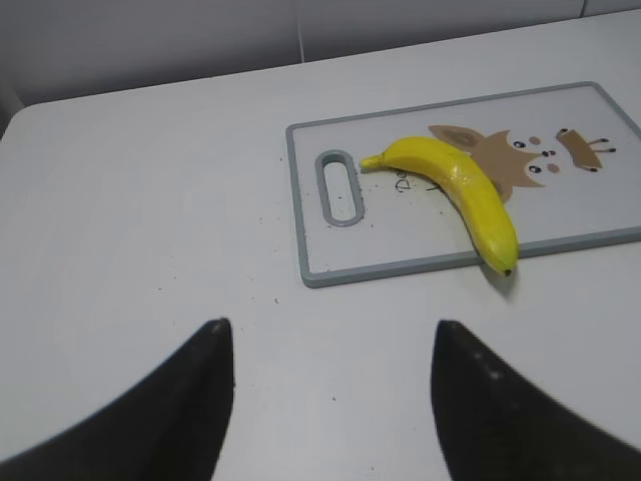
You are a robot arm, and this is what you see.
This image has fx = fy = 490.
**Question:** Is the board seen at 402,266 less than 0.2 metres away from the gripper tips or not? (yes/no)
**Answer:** no

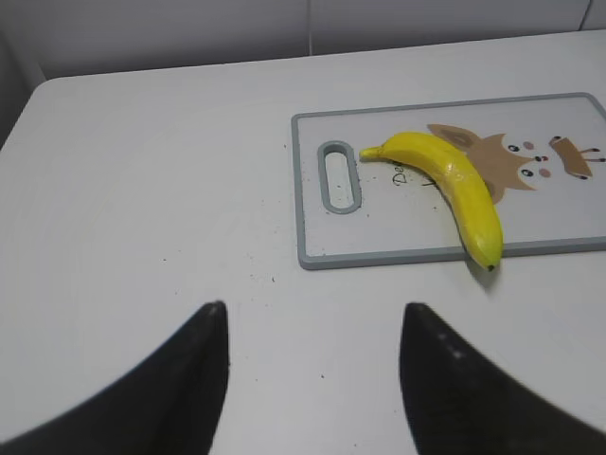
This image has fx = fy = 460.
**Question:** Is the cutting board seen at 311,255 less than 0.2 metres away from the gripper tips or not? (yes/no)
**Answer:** no

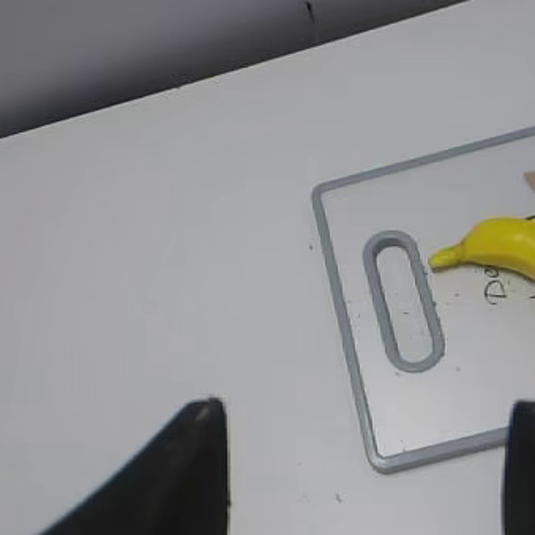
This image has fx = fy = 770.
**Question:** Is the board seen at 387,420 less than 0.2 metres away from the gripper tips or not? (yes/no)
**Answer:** no

